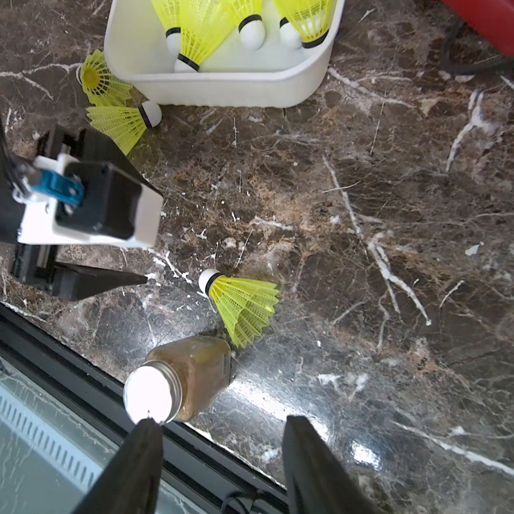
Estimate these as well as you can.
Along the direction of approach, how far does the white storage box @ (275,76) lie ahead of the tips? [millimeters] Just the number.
233

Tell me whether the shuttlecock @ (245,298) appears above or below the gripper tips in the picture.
above

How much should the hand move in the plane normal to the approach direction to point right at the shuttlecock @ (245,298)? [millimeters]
right 19 and down 60

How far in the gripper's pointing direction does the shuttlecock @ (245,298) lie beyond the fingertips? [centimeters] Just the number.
16.5

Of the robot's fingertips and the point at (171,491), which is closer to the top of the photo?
the robot's fingertips

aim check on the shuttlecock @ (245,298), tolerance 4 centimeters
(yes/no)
no

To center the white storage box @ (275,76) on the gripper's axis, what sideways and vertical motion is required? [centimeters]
right 4.3 and up 10.8

